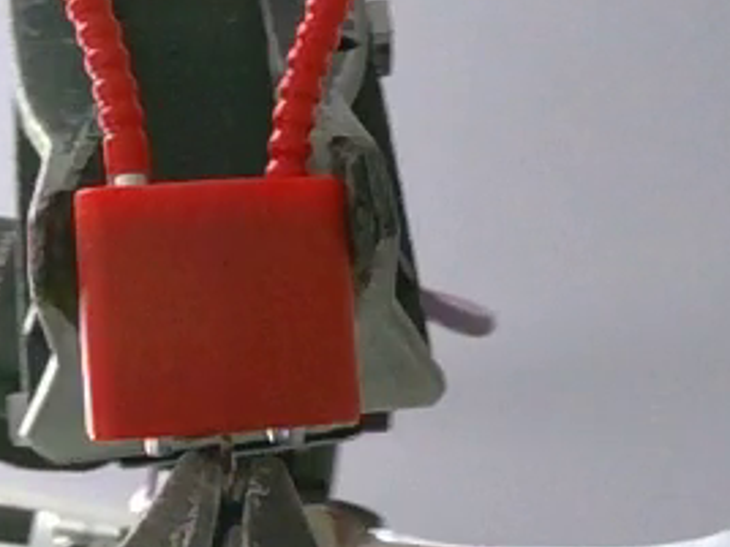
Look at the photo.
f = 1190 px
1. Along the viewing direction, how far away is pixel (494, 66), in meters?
Somewhere near 0.742 m.
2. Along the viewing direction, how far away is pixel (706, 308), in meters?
Somewhere near 0.790 m.
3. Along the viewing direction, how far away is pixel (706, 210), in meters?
Somewhere near 0.764 m.
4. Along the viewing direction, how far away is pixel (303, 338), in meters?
Somewhere near 0.139 m.
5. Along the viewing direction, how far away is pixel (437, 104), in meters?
Somewhere near 0.757 m.
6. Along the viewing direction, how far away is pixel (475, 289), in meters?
Somewhere near 0.800 m.
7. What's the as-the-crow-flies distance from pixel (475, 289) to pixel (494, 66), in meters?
I'd say 0.150 m.
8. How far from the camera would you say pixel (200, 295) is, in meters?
It's about 0.137 m away.
